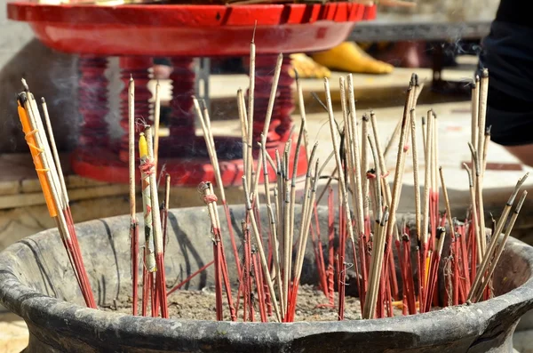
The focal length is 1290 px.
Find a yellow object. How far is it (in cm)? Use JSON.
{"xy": [37, 160], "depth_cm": 128.7}
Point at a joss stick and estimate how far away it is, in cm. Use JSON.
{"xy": [340, 181], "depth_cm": 140.0}
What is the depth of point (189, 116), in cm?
209.5
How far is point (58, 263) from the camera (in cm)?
140.6
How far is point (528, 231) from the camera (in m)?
2.053
